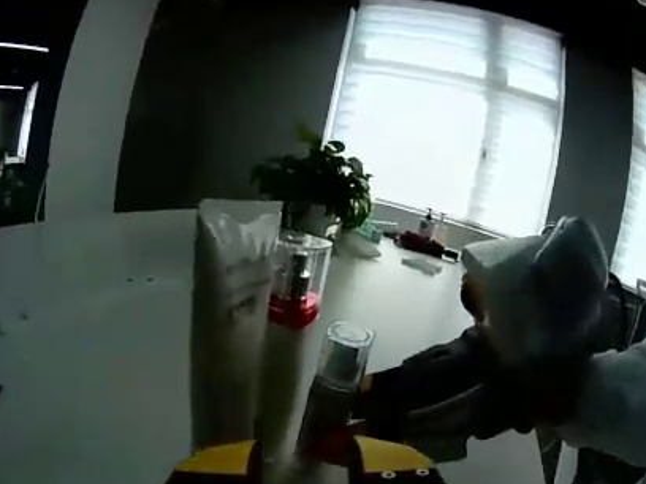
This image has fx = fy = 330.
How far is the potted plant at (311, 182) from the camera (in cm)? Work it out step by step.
Physical span ≈ 31.5 cm
Opposite edges: (285, 155), (354, 227)
Span in pixels = √((354 - 285)² + (227 - 155)²) = 100 px
Distance = focal length × physical span / span in pixels = 330 × 31.5 / 100 = 104.0 cm
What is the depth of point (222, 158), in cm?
269.4
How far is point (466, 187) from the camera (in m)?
2.156
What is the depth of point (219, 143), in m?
2.675
